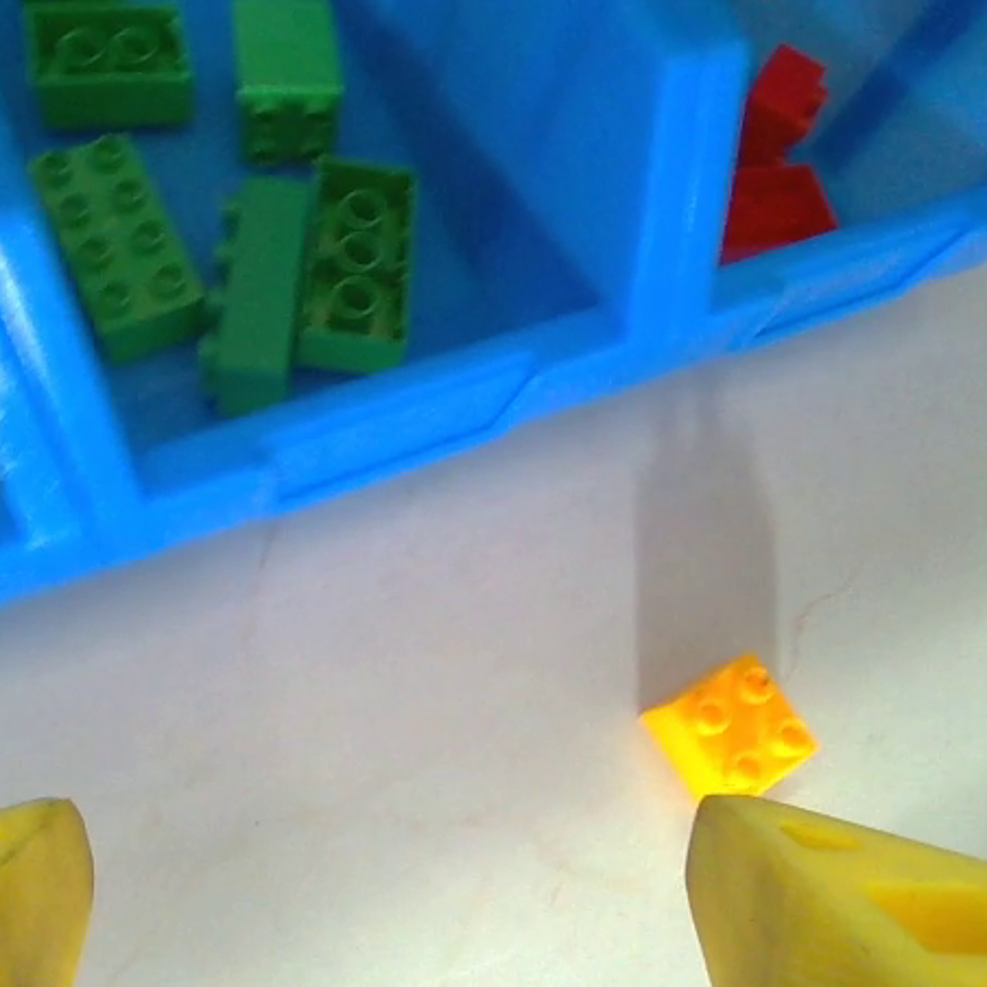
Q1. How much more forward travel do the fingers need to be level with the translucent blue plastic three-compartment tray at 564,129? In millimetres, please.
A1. 167

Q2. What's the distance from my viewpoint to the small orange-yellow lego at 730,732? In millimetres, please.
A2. 228

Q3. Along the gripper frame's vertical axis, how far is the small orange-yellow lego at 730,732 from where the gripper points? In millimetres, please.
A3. 77 down

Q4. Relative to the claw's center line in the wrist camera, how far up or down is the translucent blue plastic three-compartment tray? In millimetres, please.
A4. 68 up

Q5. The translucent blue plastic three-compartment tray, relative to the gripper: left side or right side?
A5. right

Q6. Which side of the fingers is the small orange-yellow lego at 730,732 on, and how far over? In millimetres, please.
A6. 92 right

